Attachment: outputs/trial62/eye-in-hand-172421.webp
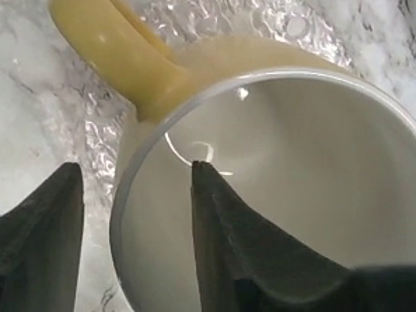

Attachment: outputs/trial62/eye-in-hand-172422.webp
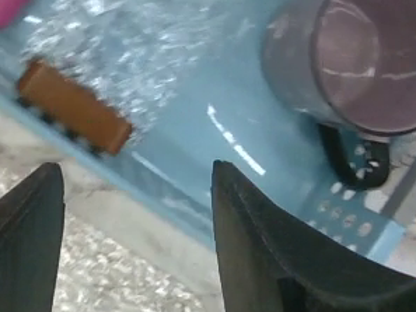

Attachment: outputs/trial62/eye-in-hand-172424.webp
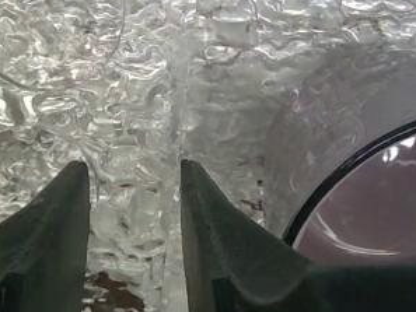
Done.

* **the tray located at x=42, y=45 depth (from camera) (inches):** 5.1
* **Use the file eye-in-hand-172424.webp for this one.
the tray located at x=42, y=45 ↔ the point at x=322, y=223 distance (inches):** 5.0
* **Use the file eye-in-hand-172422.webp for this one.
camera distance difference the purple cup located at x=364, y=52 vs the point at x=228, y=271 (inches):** 9.8
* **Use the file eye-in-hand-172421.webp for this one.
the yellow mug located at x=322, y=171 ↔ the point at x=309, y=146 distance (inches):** 0.5
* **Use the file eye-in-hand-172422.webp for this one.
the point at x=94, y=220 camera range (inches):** 13.7
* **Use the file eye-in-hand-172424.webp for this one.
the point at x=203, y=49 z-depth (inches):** 7.7
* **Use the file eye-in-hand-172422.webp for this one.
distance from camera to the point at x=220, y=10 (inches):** 13.6
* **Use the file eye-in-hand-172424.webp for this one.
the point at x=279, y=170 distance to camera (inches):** 6.1
